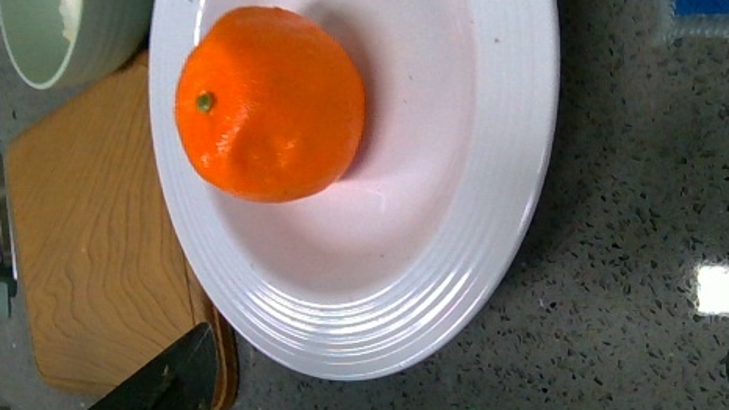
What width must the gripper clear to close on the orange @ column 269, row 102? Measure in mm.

~71 millimeters

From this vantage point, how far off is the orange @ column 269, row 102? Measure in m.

~0.215 meters

